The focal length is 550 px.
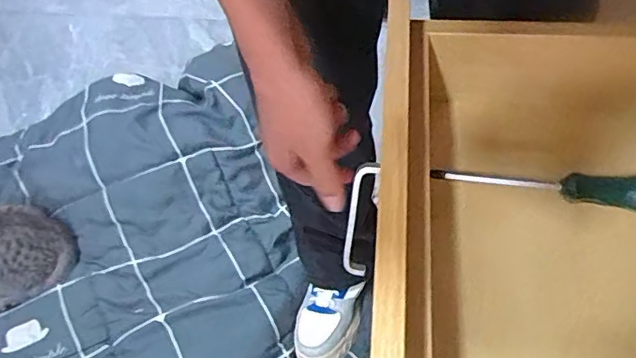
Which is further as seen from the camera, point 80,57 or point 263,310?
point 80,57

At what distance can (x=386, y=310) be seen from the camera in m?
0.281

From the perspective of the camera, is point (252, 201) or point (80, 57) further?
point (80, 57)

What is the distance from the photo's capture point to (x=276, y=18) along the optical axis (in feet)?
1.177

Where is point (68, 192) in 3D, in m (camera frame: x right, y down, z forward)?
(-0.453, 0.024, 1.024)

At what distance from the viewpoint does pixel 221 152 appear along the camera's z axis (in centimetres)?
105.5

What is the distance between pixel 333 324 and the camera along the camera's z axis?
0.897 meters

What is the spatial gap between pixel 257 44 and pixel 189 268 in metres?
0.667

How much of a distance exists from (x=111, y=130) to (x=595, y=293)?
88.0cm

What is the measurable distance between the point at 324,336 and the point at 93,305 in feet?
1.300

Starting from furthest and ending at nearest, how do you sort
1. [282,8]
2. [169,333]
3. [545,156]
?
[169,333]
[545,156]
[282,8]

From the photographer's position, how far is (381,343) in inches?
10.72

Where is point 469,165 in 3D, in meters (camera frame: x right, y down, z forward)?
(0.132, -0.011, 0.475)

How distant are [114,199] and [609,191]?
2.740 feet

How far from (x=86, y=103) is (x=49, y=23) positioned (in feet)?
1.609

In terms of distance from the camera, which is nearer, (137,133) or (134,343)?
(134,343)

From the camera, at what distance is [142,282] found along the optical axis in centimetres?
95.1

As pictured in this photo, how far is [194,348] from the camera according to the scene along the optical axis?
0.875m

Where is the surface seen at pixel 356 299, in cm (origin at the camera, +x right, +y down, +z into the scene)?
(6.6, 20.2, 92.5)

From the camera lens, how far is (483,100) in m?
0.476

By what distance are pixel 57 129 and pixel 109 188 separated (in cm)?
18.1

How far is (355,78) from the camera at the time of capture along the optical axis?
61.6 centimetres

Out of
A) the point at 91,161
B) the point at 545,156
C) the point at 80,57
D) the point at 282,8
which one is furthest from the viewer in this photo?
the point at 80,57
